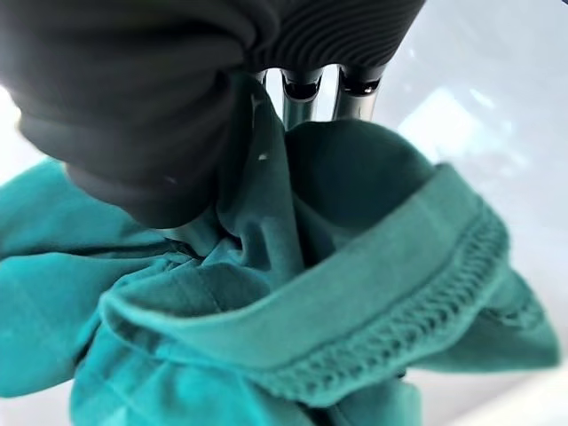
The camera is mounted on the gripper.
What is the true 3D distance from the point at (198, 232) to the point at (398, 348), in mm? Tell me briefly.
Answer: My estimate is 68mm.
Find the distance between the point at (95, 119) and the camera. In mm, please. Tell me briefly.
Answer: 61mm, roughly.
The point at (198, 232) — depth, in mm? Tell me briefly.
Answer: Roughly 93mm from the viewpoint.
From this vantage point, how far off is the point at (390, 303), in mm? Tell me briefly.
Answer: Roughly 75mm from the viewpoint.
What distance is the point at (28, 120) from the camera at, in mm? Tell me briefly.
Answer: Close to 63mm.
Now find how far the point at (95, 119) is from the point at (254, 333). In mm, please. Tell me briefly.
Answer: It's about 64mm.
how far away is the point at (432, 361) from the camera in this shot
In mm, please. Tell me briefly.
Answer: Around 82mm.
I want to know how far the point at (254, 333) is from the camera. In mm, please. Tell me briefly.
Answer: Around 77mm.
